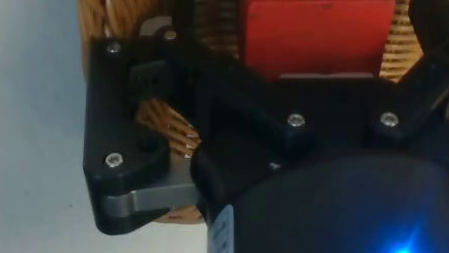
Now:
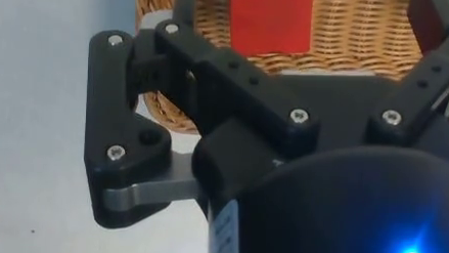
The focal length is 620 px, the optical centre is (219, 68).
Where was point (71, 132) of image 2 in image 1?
[0, 193]
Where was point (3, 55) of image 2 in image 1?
out of view
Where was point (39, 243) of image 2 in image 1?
out of view
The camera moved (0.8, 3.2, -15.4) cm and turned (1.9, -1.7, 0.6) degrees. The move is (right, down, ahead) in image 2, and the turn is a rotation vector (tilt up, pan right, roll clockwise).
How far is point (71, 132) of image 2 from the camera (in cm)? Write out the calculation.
Match in image 1: (0, 193)
Lens distortion: small
Without the rotation = (0, 193) rotated by (-1.9, 1.7, -0.6) degrees = (20, 215)
Shift in y = 215 - 132 = 83 px
Pixels from centre = 215 - 68 = 147 px
Depth = (focal length * move down - pixels from centre * move ahead) / shift = (620 * 3.2 - 147 * (-15.4)) / 83 = (1984 - (-2263.8)) / 83 = 4247.8 / 83 = 51.2 cm
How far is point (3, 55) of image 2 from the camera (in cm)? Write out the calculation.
Match in image 1: out of view, so can't triangulate
Estimated depth ≈ 46.0 cm
